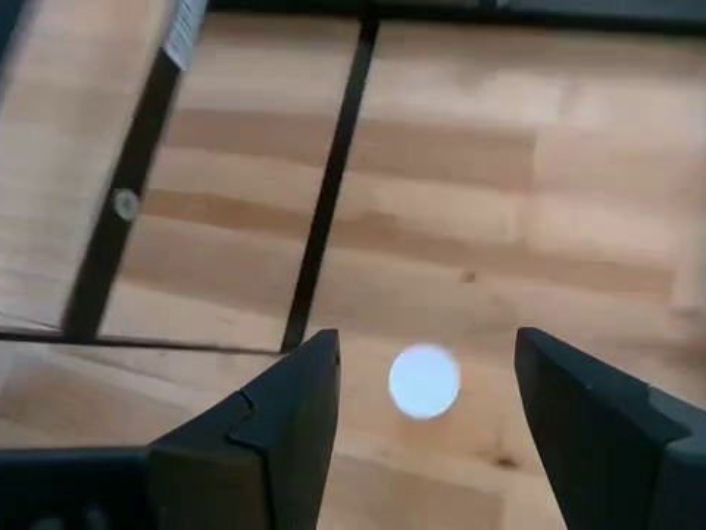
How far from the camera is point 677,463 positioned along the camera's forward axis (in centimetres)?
5.3

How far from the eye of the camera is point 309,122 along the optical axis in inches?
11.14

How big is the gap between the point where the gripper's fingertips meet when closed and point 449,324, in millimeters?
133

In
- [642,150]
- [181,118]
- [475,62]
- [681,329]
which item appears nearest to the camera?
[681,329]

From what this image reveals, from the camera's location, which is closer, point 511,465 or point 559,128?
point 511,465

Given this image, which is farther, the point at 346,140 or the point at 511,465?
the point at 346,140

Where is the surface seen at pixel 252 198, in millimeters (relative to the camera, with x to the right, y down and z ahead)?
(-57, -39, 281)

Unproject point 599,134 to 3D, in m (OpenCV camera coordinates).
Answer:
(0.130, -0.068, 0.240)

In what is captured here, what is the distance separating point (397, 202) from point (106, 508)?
23.1 cm

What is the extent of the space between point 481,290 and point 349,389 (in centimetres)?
8.3

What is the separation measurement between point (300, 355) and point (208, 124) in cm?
24.6

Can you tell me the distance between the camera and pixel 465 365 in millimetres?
231

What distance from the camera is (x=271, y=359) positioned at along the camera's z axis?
256 mm

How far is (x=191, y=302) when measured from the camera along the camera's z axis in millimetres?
275

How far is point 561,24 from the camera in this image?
25.7 cm

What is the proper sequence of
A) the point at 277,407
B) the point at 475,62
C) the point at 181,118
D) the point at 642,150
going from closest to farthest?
the point at 277,407, the point at 642,150, the point at 475,62, the point at 181,118

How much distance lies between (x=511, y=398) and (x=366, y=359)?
0.073 meters

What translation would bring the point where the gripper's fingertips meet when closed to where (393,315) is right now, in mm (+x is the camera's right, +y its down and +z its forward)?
(2, 7, 138)

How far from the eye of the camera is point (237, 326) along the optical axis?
26.5 cm

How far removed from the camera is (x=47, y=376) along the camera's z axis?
0.938 ft

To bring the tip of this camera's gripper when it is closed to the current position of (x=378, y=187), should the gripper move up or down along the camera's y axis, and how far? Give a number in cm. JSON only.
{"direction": "up", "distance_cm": 6.1}

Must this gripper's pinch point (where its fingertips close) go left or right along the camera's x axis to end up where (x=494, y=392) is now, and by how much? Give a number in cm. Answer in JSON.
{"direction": "right", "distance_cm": 4.9}

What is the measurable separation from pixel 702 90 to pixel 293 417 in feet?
0.900

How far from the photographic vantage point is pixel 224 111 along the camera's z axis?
0.981 feet

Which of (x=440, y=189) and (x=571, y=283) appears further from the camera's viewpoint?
(x=440, y=189)

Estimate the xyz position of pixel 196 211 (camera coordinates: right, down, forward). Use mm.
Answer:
(-91, -31, 288)

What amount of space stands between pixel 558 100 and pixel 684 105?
0.208 feet
